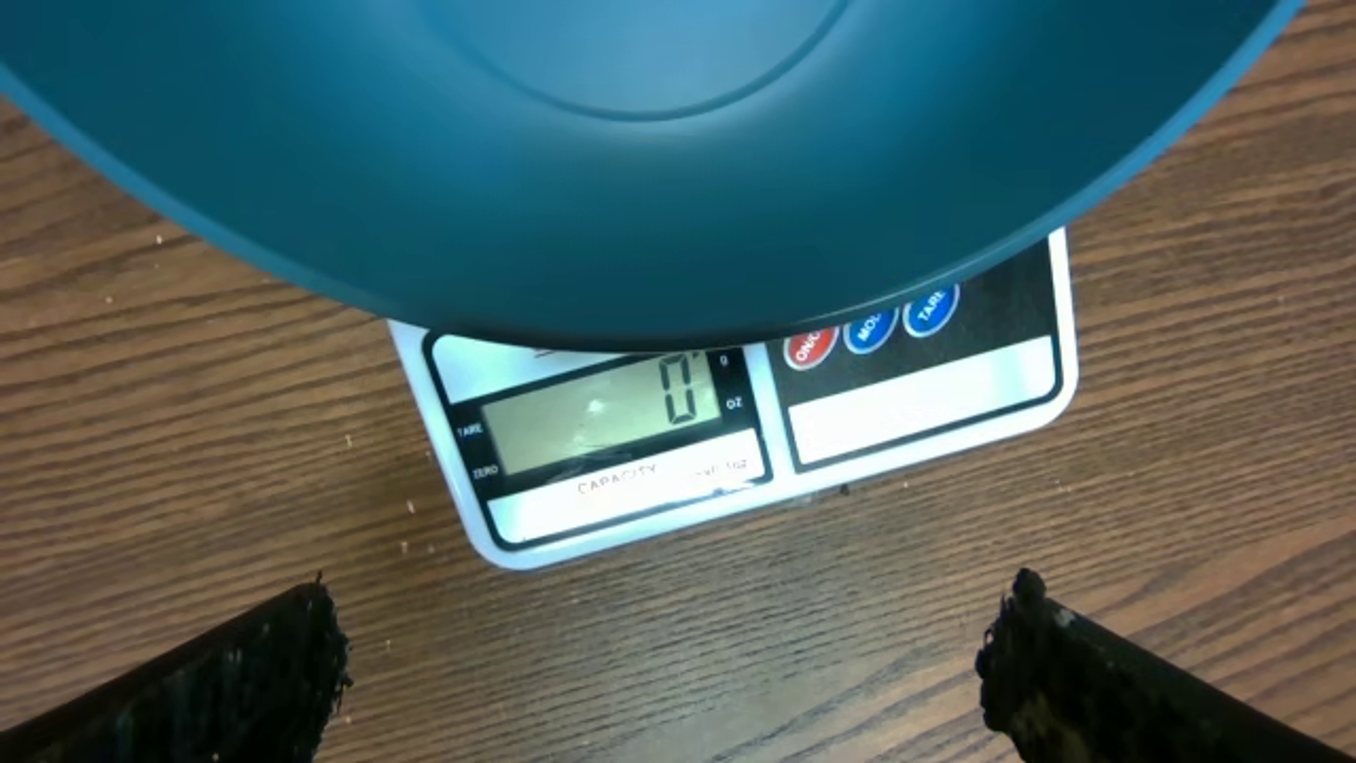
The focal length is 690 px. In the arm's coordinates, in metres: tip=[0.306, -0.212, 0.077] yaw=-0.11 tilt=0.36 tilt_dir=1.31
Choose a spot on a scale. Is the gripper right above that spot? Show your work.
Scale: at (604, 448)
Spot straight below the gripper: (659, 496)
Offset right in the picture ≈ -0.012 m
Offset up in the picture ≈ 0.012 m
Picture right, in the arm's axes = (cos(yaw), sin(yaw)) = (cos(-0.11), sin(-0.11)) = (0.994, -0.110)
Picture up, in the arm's axes = (-sin(yaw), cos(yaw)) = (0.110, 0.994)
Move = offset right * picture right + offset up * picture up = -0.012 * (0.994, -0.110) + 0.012 * (0.110, 0.994) = (-0.011, 0.013) m
Target = tip + move = (0.306, -0.212) + (-0.011, 0.013) = (0.295, -0.199) m
Distance to move = sqrt((-0.011)^2 + 0.013^2) = 0.017 m
Lined up (within 0.02 m)? 0.017 < 0.02, so yes
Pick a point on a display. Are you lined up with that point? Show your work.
Display: at (647, 399)
Spot straight below the gripper: (659, 496)
Offset right in the picture ≈ -0.003 m
Offset up in the picture ≈ 0.023 m
Picture right, in the arm's axes = (cos(yaw), sin(yaw)) = (cos(-0.11), sin(-0.11)) = (0.994, -0.110)
Picture up, in the arm's axes = (-sin(yaw), cos(yaw)) = (0.110, 0.994)
Move = offset right * picture right + offset up * picture up = -0.003 * (0.994, -0.110) + 0.023 * (0.110, 0.994) = (0.000, 0.023) m
Target = tip + move = (0.306, -0.212) + (0.000, 0.023) = (0.306, -0.189) m
Distance to move = sqrt(0.000^2 + 0.023^2) = 0.023 m
Lined up (within 0.02 m)? 0.023 >= 0.02, so no
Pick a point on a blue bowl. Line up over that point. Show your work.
Blue bowl: at (547, 172)
Spot straight below the gripper: (659, 496)
Offset right in the picture ≈ -0.022 m
Offset up in the picture ≈ 0.069 m
Picture right, in the arm's axes = (cos(yaw), sin(yaw)) = (cos(-0.11), sin(-0.11)) = (0.994, -0.110)
Picture up, in the arm's axes = (-sin(yaw), cos(yaw)) = (0.110, 0.994)
Move = offset right * picture right + offset up * picture up = -0.022 * (0.994, -0.110) + 0.069 * (0.110, 0.994) = (-0.014, 0.071) m
Target = tip + move = (0.306, -0.212) + (-0.014, 0.071) = (0.292, -0.141) m
Distance to move = sqrt((-0.014)^2 + 0.071^2) = 0.072 m
Lined up before moving (within 0.02 m)? 0.072 >= 0.02, so no
